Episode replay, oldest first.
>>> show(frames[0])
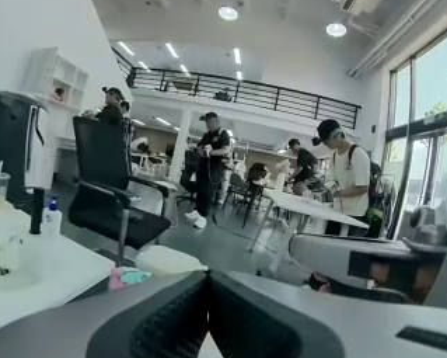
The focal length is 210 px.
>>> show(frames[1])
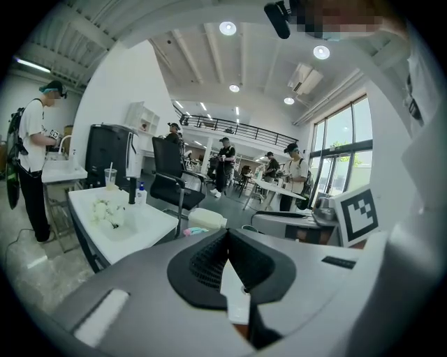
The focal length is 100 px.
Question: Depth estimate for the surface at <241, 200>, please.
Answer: 2.92 m

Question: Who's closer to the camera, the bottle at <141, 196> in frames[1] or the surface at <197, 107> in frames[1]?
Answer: the bottle at <141, 196> in frames[1]

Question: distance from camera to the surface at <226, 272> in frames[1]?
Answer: 0.32 m

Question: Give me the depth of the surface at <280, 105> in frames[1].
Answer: 5.04 m

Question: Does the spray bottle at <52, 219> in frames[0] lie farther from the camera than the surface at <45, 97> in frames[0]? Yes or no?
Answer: no

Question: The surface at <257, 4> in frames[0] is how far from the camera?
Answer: 5.10 m

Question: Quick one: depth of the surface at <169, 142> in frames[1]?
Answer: 1.11 m

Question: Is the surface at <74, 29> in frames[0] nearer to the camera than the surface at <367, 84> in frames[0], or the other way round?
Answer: the surface at <74, 29> in frames[0]

